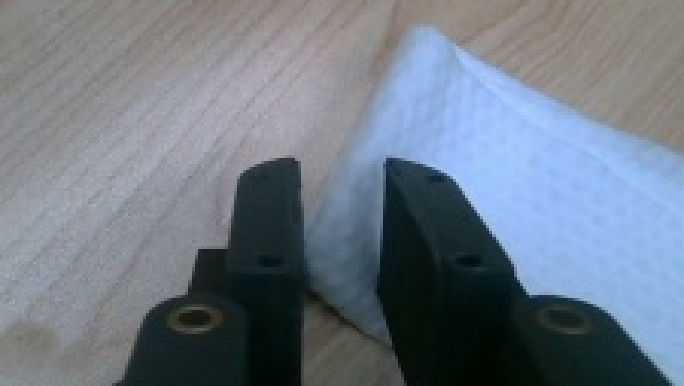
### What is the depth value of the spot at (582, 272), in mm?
113

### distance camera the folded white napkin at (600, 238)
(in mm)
122

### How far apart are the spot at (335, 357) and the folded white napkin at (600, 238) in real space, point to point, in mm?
51

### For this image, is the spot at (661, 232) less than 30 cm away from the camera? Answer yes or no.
yes

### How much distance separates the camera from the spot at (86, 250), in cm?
10.5

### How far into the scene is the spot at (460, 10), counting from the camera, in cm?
14.3

